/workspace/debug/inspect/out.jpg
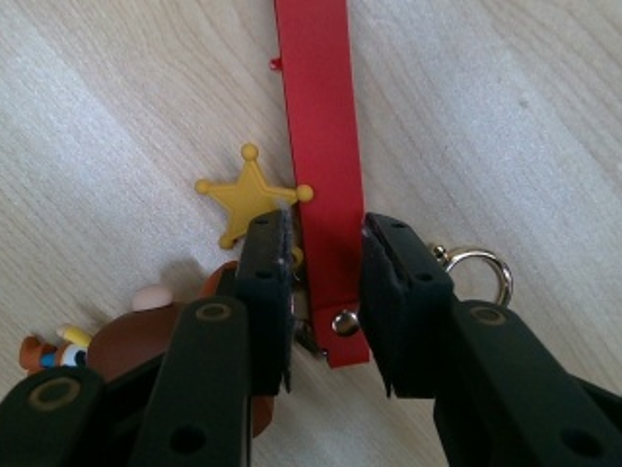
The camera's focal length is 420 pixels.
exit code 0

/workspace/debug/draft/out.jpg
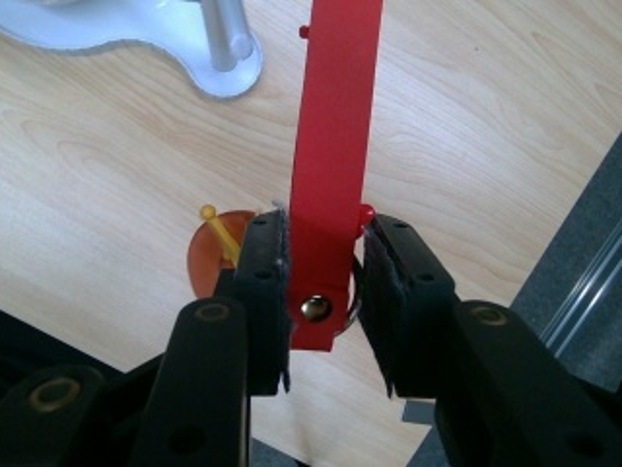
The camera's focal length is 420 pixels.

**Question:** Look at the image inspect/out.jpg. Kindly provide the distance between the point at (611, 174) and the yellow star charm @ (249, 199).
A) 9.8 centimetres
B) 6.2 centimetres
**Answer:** A)

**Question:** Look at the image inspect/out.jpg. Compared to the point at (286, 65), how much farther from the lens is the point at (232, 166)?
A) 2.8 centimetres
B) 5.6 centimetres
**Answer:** A)

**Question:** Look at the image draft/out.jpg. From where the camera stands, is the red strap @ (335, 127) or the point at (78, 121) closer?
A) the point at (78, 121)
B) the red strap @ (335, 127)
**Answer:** B)

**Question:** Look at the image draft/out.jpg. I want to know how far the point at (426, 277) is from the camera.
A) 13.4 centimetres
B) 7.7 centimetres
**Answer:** B)

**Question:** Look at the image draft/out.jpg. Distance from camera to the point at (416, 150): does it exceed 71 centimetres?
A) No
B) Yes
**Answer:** A)

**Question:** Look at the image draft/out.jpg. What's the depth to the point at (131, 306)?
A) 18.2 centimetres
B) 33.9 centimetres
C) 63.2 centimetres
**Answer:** B)

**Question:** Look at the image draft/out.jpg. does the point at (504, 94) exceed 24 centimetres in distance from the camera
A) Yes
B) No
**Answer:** A)

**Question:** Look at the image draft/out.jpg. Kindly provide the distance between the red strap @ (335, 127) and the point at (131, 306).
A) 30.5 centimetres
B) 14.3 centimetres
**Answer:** A)

